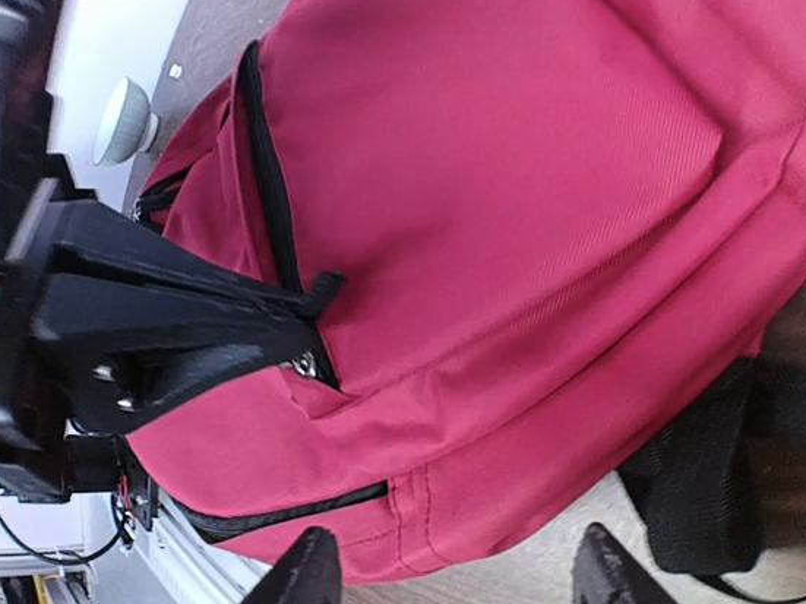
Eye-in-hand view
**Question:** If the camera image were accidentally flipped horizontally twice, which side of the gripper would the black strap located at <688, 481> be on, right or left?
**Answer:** right

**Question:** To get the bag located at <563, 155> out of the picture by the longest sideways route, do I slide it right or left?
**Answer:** left

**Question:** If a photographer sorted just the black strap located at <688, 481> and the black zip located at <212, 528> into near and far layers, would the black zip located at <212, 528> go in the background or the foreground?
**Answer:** the background

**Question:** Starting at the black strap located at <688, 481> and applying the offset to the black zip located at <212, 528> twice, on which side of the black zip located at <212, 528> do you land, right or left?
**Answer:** left

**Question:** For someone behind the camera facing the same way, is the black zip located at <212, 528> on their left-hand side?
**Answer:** yes

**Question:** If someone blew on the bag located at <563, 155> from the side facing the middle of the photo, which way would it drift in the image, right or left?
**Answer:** right

